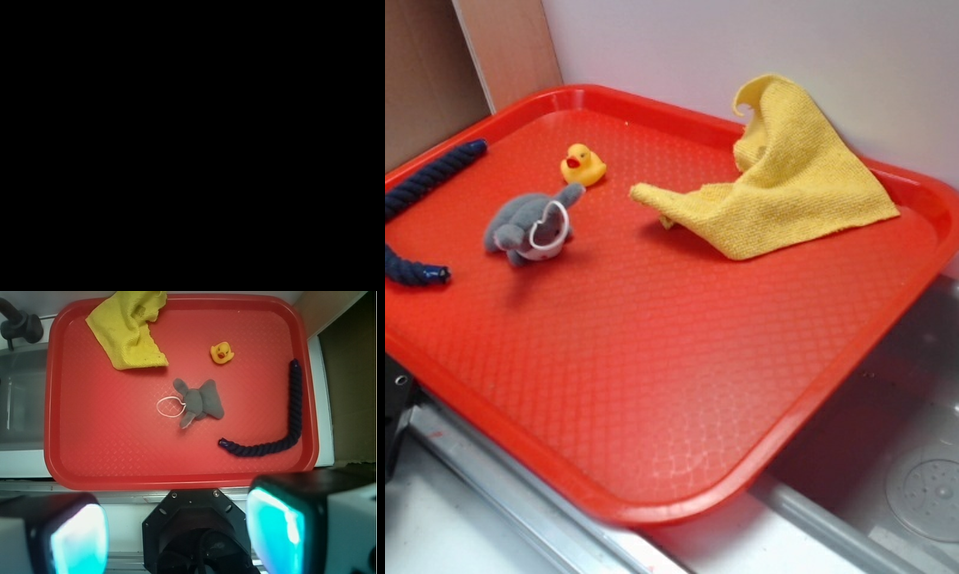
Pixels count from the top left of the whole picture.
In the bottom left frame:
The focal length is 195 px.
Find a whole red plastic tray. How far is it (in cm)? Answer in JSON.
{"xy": [106, 451], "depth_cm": 28.4}
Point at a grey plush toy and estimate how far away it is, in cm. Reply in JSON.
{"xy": [203, 400], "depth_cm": 26.0}
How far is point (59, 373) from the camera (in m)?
0.29
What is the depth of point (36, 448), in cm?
29.5
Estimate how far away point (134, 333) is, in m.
0.28
